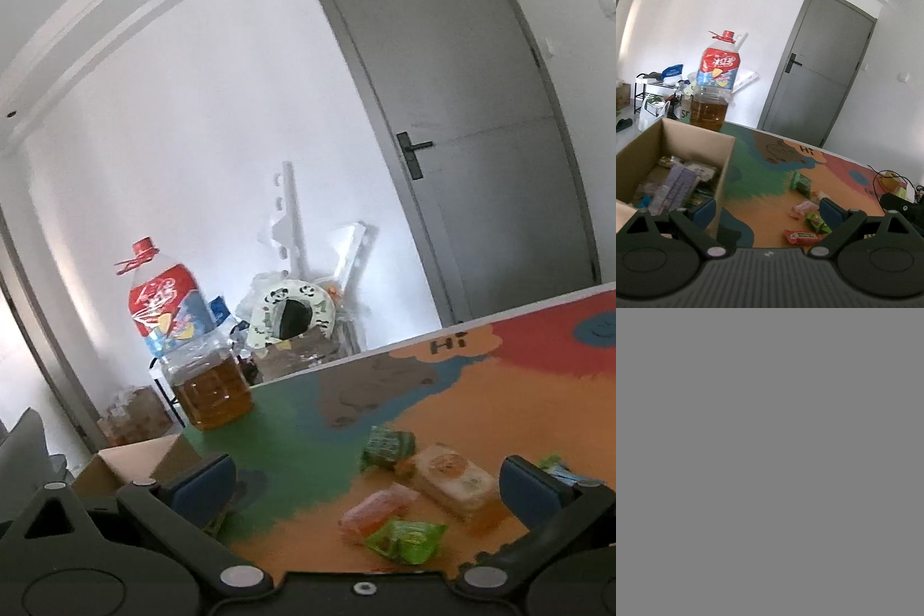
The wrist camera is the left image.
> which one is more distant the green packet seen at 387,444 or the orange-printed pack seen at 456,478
the green packet
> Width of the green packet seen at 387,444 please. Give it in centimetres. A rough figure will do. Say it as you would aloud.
five centimetres
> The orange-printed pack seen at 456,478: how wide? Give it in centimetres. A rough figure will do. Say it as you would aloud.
four centimetres
